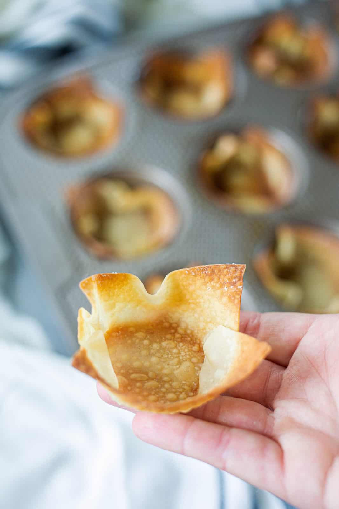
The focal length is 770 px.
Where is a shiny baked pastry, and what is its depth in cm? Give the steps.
Location: (167, 337)
Opposite edges: (78, 342), (266, 343)
Size in the image = √((266 - 78)² + (343 - 342)²) = 188 px
Real size ≈ 6.7 cm
Depth = focal length × real size / size in the image = 770 × 6.7 / 188 = 27.4 cm
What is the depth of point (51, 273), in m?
0.399
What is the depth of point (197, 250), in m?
0.419
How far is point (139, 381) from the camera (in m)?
0.273
